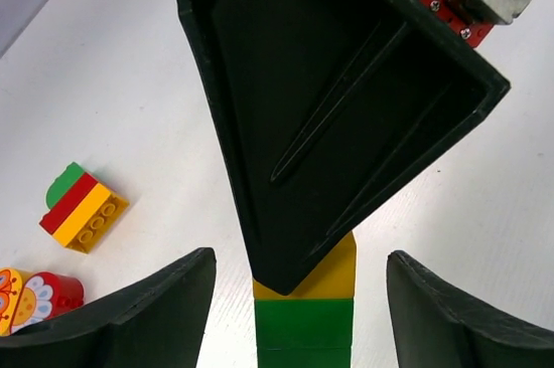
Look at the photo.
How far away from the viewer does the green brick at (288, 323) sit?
About 0.129 m.
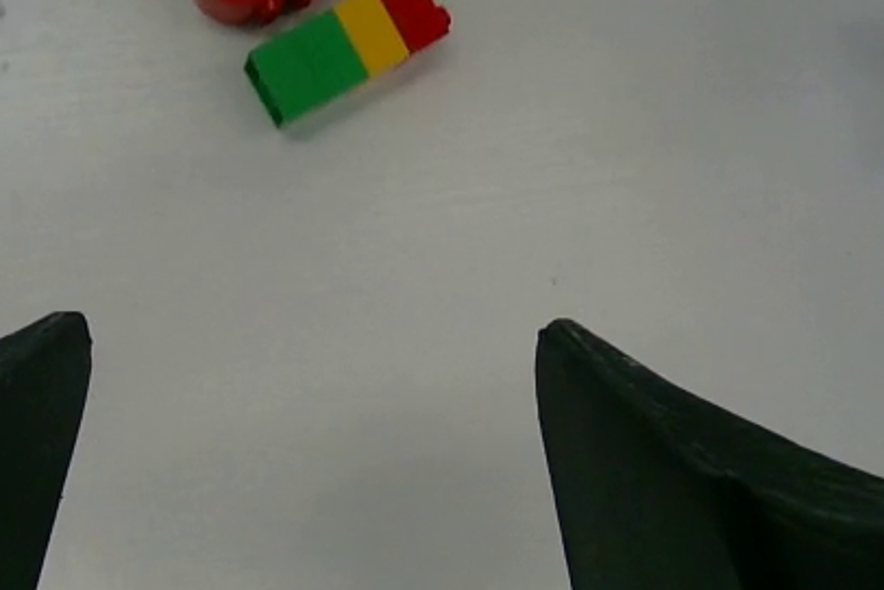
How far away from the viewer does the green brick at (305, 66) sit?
About 0.334 m.
